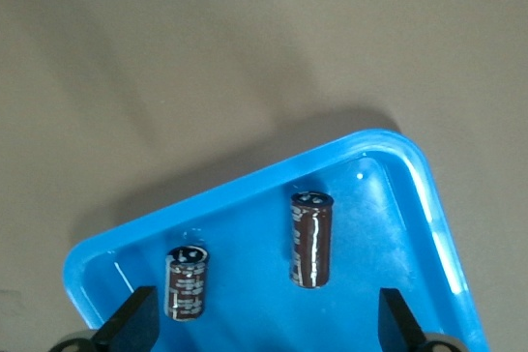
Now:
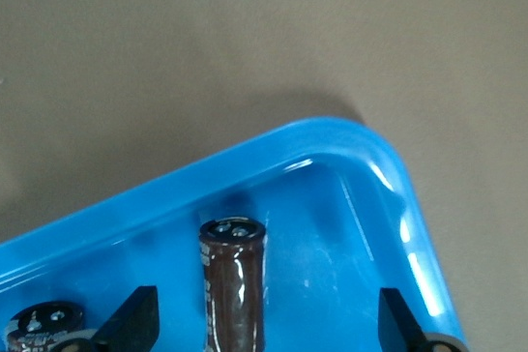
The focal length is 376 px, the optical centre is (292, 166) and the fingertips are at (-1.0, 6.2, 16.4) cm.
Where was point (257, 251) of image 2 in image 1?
[328, 214]
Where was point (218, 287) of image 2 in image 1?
[303, 235]
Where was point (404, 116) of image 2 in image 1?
[426, 124]
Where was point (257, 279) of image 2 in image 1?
[328, 232]
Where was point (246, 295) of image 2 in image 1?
[320, 242]
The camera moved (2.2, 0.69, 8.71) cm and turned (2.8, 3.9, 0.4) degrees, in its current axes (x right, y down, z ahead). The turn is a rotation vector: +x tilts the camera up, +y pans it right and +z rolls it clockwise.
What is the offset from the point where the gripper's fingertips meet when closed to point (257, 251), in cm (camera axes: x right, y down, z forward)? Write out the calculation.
In image 1: (328, 214)
Lens distortion: small
Corrected for the turn = (328, 214) rotated by (-2.8, -3.9, -0.4) degrees = (303, 232)
Shift in x = 303 - 257 = 46 px
Pixels from centre = 303 - 292 = 11 px
Depth = (focal length × move right - pixels from centre × move ahead) / shift = (376 × 2.2 - 11 × 8.71) / 46 = (827.2 - 95.81) / 46 = 731.39 / 46 = 15.9 cm
Right of the camera = (x - centre x) × depth / focal length = (257 - 292) × 15.9 / 376 = -1.5 cm
Down from the camera = (y - centre y) × depth / focal length = (251 - 166) × 15.9 / 376 = 3.6 cm
Offset = (right, down, depth) - fingertips = (-1.5, 3.6, 15.9) - (-1.0, 6.2, 16.4) = (-0.5, -2.6, -0.5) cm
Would the fingertips close on that exact spot? no
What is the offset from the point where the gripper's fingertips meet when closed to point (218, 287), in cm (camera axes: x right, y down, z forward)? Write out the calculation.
In image 1: (303, 235)
Lens distortion: small
Corrected for the turn = (303, 235) rotated by (-2.8, -3.9, -0.4) degrees = (278, 254)
Shift in x = 278 - 218 = 60 px
Pixels from centre = 278 - 292 = -14 px
Depth = (focal length × move right - pixels from centre × move ahead) / shift = (376 × 2.2 - (-14) × 8.71) / 60 = (827.2 - (-121.94)) / 60 = 949.14 / 60 = 15.8 cm
Right of the camera = (x - centre x) × depth / focal length = (218 - 292) × 15.8 / 376 = -3.1 cm
Down from the camera = (y - centre y) × depth / focal length = (287 - 166) × 15.8 / 376 = 5.1 cm
Offset = (right, down, depth) - fingertips = (-3.1, 5.1, 15.8) - (-1.0, 6.2, 16.4) = (-2.1, -1.1, -0.6) cm
Would the fingertips close on that exact spot? maybe
